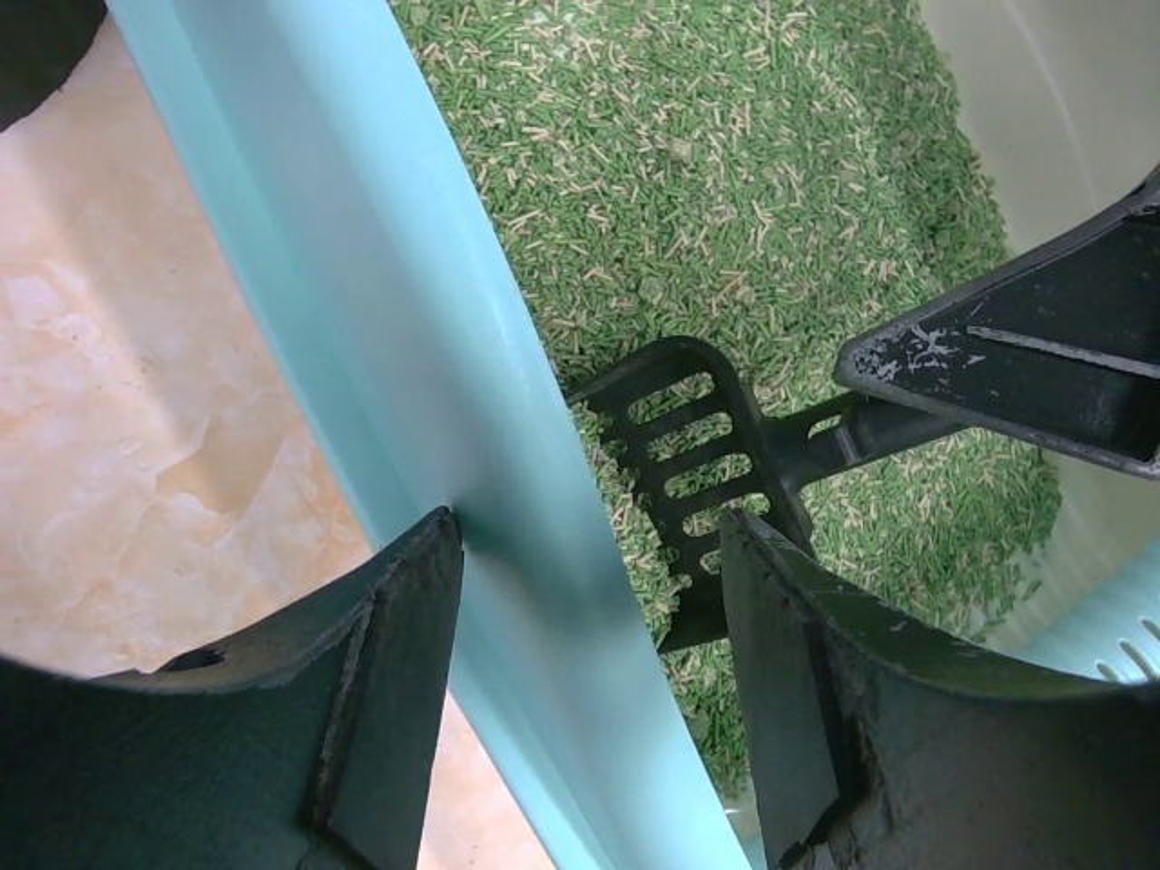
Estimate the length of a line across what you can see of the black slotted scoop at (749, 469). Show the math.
Physical size ≈ 8.7 cm
Endpoints: (642, 348), (809, 536)
Size in the image = √((809 − 642)² + (536 − 348)²) = 251 px
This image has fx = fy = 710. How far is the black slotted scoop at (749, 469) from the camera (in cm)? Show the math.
Depth = focal length × physical size ÷ size in the image = 710 × 8.7 ÷ 251 = 24.6 cm
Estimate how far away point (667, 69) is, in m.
0.284
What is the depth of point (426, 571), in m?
0.117
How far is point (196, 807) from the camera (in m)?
0.056
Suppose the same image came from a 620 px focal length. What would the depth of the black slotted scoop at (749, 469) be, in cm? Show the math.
Depth = focal length × physical size ÷ size in the image = 620 × 8.7 ÷ 251 = 21.5 cm
